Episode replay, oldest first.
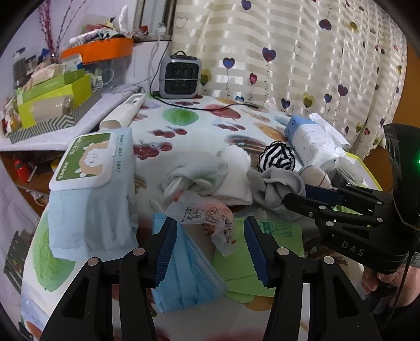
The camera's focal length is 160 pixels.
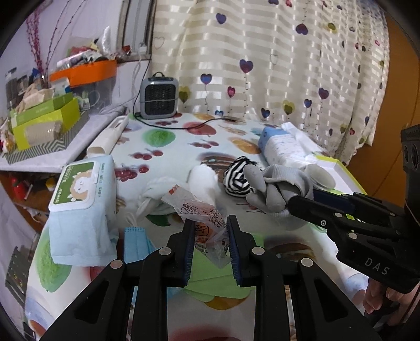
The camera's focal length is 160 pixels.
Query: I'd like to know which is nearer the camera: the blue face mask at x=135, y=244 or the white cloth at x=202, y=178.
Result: Should be the blue face mask.
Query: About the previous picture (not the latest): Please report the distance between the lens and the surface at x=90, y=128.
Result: Depth: 289 millimetres.
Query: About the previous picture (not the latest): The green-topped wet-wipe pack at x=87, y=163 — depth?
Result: The camera is 112 millimetres from the green-topped wet-wipe pack at x=87, y=163.
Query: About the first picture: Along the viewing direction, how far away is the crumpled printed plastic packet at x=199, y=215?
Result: Around 128 millimetres.
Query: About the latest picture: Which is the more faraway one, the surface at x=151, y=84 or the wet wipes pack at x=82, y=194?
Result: The surface at x=151, y=84.
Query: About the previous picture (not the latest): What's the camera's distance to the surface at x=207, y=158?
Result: The depth is 166 millimetres.
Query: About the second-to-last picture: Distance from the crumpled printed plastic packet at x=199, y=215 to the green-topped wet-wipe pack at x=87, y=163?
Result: roughly 110 millimetres
